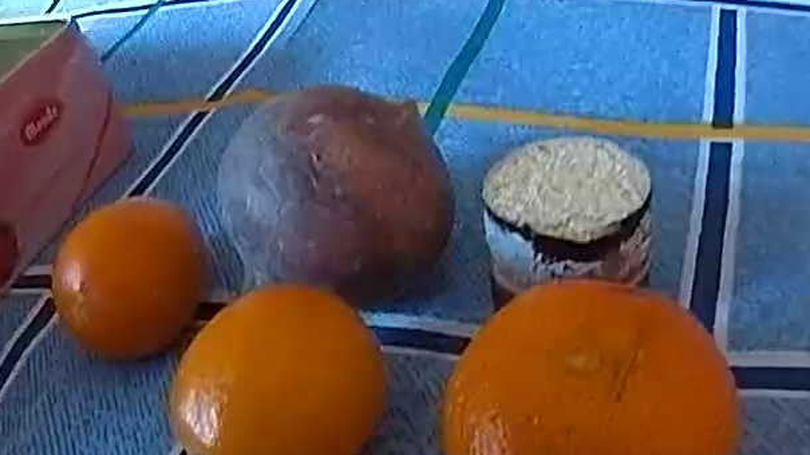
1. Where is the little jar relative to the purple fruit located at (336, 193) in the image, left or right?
right
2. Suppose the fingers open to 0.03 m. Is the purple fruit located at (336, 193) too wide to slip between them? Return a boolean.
True
